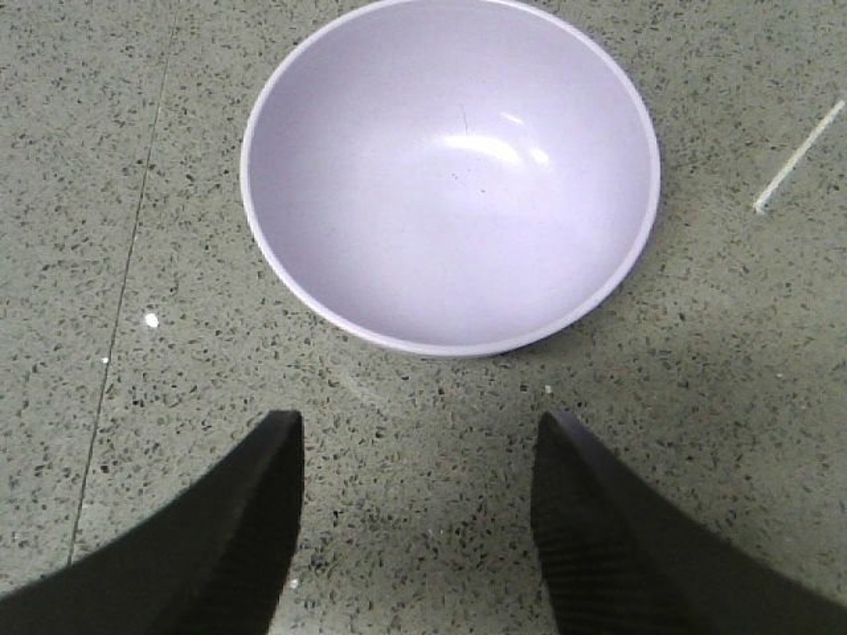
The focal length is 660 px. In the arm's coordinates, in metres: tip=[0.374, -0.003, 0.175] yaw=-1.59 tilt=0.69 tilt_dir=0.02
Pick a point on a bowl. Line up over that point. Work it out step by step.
Bowl: at (450, 173)
Going straight down, the gripper lands at: (423, 486)
Error right in the picture ≈ 0.010 m
Error up in the picture ≈ 0.120 m
Picture right, in the arm's axes = (cos(yaw), sin(yaw)) = (cos(-1.59), sin(-1.59)) = (-0.019, -1.000)
Picture up, in the arm's axes = (-sin(yaw), cos(yaw)) = (1.000, -0.019)
Move = error right · picture right + error up · picture up = 0.010 · (-0.019, -1.000) + 0.120 · (1.000, -0.019) = (0.120, -0.012) m
New position = tip + move = (0.374, -0.003) + (0.120, -0.012) = (0.494, -0.015) m
Length of the move = √(0.120² + (-0.012)²) = 0.121 m
Lined up already (within 0.02 m)? 0.121 ≥ 0.02, so no
